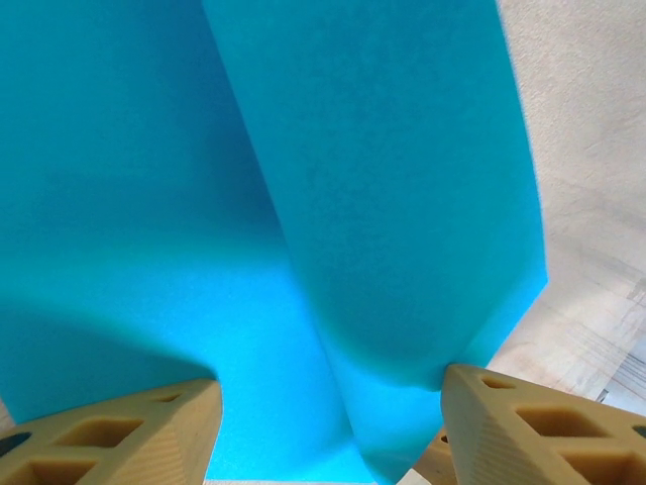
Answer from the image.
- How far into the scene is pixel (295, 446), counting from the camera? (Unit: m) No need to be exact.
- around 0.12m
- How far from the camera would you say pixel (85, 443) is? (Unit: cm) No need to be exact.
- around 7cm
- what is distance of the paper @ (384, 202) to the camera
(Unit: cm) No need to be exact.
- around 8cm
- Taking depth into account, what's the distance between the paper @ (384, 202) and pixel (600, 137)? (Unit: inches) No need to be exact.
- around 3in
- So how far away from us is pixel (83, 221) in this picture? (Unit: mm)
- around 60mm
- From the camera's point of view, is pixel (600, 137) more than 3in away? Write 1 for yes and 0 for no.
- 1
